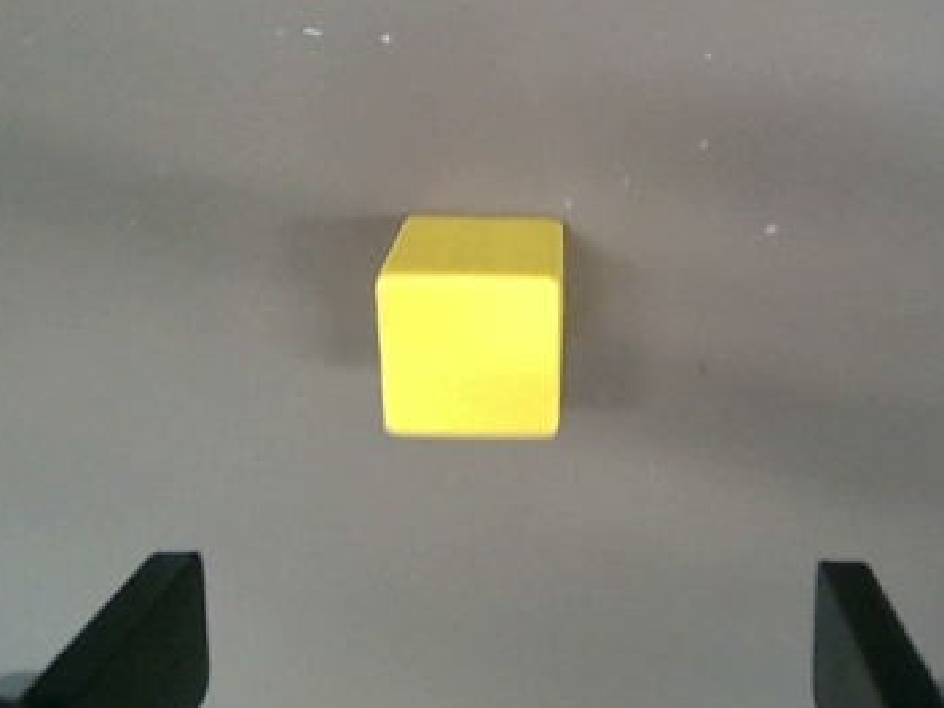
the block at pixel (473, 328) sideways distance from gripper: 1.9 centimeters to the left
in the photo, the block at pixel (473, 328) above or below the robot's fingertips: above
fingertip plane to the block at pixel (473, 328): 12.2 centimeters
